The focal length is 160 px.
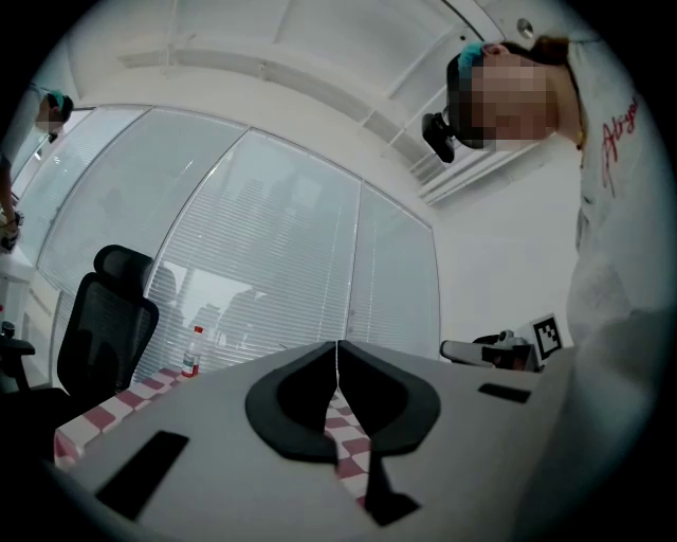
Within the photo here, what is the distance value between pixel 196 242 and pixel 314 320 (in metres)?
0.756

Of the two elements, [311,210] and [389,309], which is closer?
[311,210]

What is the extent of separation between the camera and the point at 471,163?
1.338 metres

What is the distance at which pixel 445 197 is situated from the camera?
2.007m

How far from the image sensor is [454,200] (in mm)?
1871

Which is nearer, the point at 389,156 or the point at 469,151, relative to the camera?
the point at 469,151

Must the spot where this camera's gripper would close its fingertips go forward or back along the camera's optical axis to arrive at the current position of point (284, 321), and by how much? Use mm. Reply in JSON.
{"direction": "forward", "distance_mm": 670}

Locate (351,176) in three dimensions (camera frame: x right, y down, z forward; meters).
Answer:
(0.129, -0.842, 1.342)

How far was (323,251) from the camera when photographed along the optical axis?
1000 mm

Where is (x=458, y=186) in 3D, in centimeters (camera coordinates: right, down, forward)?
(156.3, -105.2, 164.3)

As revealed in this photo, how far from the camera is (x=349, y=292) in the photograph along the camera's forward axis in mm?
1014

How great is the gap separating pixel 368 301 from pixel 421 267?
0.785 metres

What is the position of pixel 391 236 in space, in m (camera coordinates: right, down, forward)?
(0.486, -0.282, 1.374)

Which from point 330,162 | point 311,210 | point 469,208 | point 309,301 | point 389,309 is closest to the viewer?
point 309,301

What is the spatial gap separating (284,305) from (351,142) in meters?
1.808

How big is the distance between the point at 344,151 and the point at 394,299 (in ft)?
4.817

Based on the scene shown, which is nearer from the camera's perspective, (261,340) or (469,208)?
(261,340)

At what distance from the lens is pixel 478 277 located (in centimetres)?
133.6

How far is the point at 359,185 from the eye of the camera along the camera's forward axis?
135.0 centimetres

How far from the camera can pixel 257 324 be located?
0.715m

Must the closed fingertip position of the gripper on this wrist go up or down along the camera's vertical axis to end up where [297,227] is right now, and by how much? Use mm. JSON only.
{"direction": "up", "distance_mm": 308}

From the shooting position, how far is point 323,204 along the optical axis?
43.18 inches

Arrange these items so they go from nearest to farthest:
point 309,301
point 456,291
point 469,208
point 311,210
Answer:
point 309,301 < point 311,210 < point 456,291 < point 469,208

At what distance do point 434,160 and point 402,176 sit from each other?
2.085 feet

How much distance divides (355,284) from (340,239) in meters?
0.323

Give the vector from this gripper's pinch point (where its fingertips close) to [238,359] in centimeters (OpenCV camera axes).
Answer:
(-47.6, 38.0, 51.4)

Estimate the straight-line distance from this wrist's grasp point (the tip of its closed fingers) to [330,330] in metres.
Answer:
0.838
